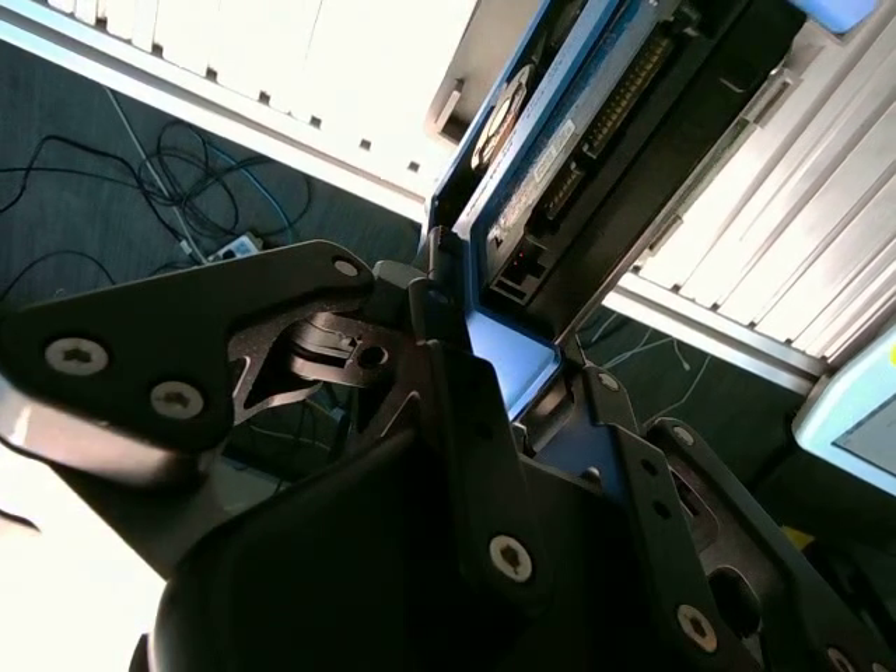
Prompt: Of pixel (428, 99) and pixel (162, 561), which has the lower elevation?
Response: pixel (428, 99)

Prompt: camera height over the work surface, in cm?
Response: 42.3

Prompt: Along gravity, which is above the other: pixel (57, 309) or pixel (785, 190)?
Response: pixel (57, 309)

